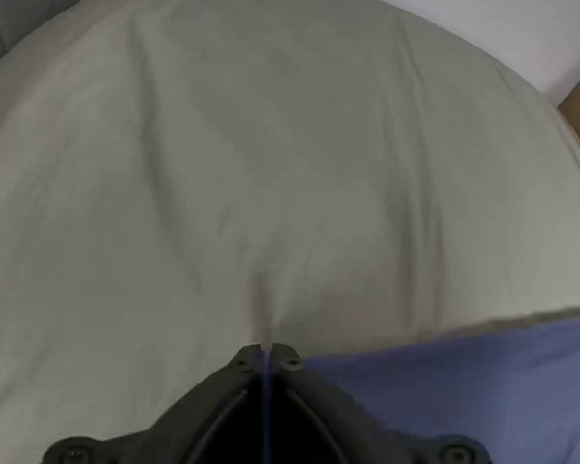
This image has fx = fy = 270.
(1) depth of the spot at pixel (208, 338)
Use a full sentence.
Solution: The camera depth at the spot at pixel (208, 338) is 119 millimeters.
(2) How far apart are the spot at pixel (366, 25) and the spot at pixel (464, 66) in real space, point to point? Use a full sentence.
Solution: The vector from the spot at pixel (366, 25) to the spot at pixel (464, 66) has a length of 201 millimeters.
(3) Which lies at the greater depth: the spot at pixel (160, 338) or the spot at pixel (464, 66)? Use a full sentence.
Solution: Checking the spot at pixel (160, 338) against the spot at pixel (464, 66), the farther from the camera turns out to be the spot at pixel (464, 66).
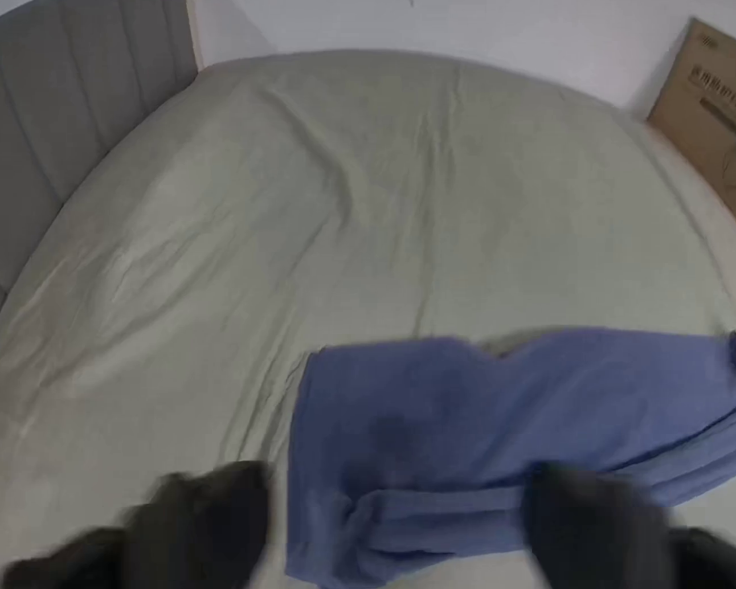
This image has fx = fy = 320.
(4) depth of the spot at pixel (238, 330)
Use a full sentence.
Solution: The camera depth at the spot at pixel (238, 330) is 231 millimeters.
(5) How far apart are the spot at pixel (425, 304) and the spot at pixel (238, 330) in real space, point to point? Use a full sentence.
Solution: The vector from the spot at pixel (425, 304) to the spot at pixel (238, 330) has a length of 143 millimeters.
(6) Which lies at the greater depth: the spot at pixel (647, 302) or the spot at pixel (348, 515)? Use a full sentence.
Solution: Checking the spot at pixel (647, 302) against the spot at pixel (348, 515), the farther from the camera turns out to be the spot at pixel (647, 302).
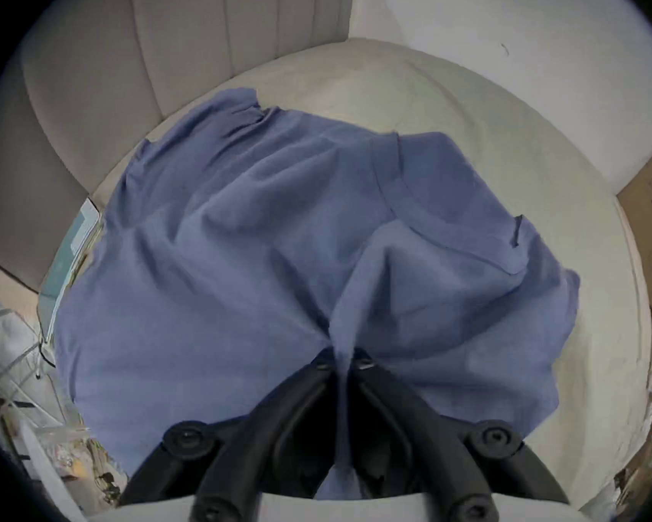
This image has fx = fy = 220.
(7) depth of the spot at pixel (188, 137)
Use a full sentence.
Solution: The camera depth at the spot at pixel (188, 137) is 182 millimeters.
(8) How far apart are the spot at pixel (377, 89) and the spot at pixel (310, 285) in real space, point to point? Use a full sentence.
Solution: The vector from the spot at pixel (377, 89) to the spot at pixel (310, 285) has a length of 313 millimeters.
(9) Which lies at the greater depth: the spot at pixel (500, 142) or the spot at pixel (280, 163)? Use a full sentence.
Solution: Checking the spot at pixel (500, 142) against the spot at pixel (280, 163), the farther from the camera turns out to be the spot at pixel (500, 142).
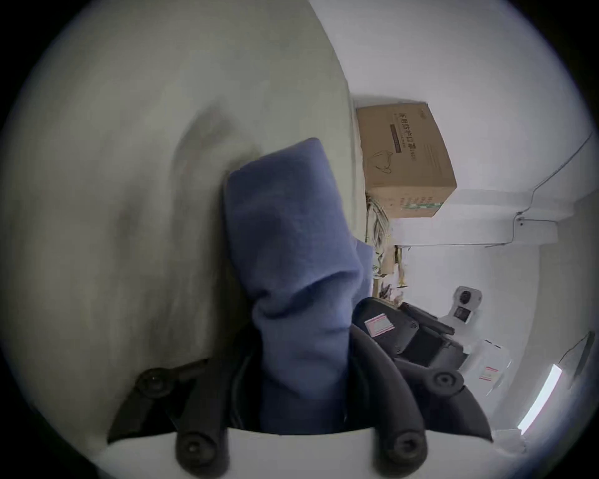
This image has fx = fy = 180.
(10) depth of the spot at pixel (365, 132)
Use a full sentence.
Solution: The camera depth at the spot at pixel (365, 132) is 855 millimeters.
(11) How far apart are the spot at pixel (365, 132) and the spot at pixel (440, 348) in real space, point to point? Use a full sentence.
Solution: The vector from the spot at pixel (365, 132) to the spot at pixel (440, 348) has a length of 1071 millimeters.
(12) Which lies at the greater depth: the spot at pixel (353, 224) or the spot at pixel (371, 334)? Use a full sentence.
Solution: Checking the spot at pixel (353, 224) against the spot at pixel (371, 334), the farther from the camera turns out to be the spot at pixel (353, 224).
